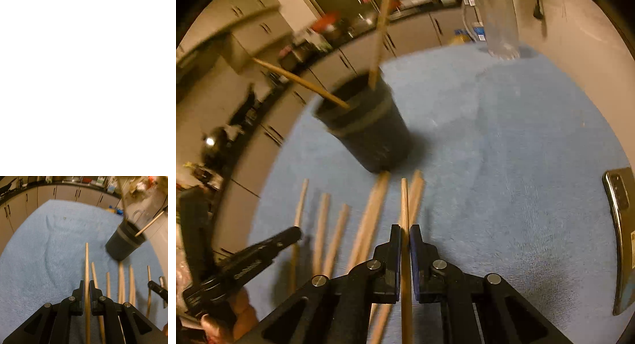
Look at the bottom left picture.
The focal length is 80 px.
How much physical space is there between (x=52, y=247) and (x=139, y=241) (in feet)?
0.672

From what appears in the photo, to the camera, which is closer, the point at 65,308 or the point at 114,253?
the point at 65,308

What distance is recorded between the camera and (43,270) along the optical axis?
0.149 metres

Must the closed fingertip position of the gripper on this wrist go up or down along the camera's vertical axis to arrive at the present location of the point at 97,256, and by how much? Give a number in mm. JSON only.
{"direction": "up", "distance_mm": 47}

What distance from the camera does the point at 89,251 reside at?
0.206 metres

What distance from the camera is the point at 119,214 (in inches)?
28.31

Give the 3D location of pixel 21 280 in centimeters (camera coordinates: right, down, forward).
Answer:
(-13.0, 4.1, 12.3)

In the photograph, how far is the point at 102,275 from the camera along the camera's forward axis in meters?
0.178

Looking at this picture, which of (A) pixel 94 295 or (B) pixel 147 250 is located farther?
(B) pixel 147 250

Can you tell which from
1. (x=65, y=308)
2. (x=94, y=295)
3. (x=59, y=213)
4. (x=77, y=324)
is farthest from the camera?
(x=59, y=213)

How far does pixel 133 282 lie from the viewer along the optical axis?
0.608ft

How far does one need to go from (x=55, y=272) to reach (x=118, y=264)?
0.539 ft

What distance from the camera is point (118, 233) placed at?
16.9 centimetres

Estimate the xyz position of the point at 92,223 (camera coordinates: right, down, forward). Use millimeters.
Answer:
(31, -142, 285)

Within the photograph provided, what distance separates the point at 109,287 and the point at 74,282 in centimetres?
7.6

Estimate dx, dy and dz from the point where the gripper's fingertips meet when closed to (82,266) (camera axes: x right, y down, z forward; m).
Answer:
(-0.009, -0.025, 0.049)

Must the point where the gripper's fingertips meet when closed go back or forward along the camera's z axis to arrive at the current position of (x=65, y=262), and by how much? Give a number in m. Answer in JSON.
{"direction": "forward", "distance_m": 0.043}

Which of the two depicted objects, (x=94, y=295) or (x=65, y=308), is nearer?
(x=65, y=308)

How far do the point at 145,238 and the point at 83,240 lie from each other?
0.171 m

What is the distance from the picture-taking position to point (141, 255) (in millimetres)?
273

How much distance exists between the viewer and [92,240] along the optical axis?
0.231m

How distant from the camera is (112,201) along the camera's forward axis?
1.013m

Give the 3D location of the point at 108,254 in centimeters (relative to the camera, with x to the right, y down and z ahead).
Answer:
(6.9, -1.7, 21.9)

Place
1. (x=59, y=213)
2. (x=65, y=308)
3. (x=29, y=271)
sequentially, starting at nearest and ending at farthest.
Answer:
(x=65, y=308) → (x=29, y=271) → (x=59, y=213)

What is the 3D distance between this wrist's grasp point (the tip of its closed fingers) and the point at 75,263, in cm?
6.1

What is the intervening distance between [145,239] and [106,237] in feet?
0.446

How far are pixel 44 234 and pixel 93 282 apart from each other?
0.187 m
